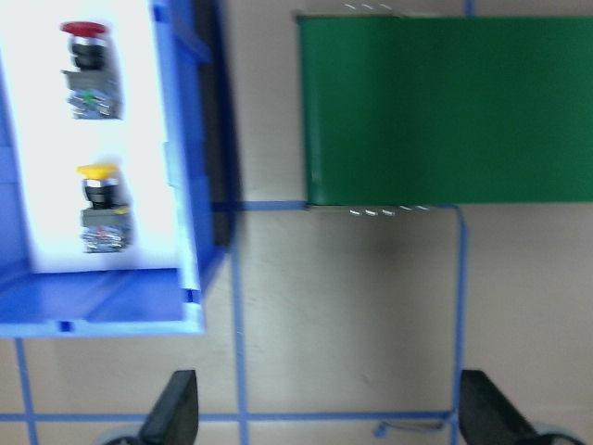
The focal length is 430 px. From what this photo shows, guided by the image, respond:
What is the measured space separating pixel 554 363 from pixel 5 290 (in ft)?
1.841

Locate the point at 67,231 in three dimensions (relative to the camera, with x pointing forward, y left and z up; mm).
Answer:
(424, 229, -7)

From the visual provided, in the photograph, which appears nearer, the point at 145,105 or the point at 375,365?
the point at 145,105

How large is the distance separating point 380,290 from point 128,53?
33.9 centimetres

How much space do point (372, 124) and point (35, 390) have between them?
1.491 feet

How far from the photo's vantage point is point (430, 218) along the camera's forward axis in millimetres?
441

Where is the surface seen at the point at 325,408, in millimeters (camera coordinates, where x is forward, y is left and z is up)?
(479, -30, -205)

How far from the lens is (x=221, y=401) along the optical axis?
47.6cm

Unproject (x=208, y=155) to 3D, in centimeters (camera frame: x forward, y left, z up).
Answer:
(42.4, 8.9, 6.8)

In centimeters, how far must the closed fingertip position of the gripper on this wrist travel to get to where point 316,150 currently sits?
23.1

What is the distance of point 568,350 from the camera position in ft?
1.542

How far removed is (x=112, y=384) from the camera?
18.51 inches

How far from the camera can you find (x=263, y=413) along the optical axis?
47.9 centimetres

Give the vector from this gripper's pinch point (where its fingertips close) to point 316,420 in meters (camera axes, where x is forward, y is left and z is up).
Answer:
(0.321, -0.007, -0.162)

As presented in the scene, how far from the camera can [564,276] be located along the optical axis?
455mm

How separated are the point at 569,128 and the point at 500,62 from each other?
0.266 ft

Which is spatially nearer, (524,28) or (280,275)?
(524,28)

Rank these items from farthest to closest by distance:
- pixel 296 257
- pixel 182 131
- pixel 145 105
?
pixel 296 257
pixel 145 105
pixel 182 131

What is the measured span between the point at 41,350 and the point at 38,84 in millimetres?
276

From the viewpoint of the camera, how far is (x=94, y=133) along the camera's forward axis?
0.411m

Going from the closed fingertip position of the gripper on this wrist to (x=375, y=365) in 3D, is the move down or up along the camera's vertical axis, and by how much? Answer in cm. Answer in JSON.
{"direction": "down", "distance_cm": 9.7}

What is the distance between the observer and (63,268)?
1.407ft

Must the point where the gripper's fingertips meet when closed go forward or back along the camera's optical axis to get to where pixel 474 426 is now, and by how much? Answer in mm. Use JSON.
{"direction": "back", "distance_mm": 25}

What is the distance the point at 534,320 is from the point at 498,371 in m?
0.068

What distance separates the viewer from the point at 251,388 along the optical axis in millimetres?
473

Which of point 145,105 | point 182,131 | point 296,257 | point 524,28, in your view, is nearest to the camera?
point 182,131

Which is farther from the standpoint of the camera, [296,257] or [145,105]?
[296,257]
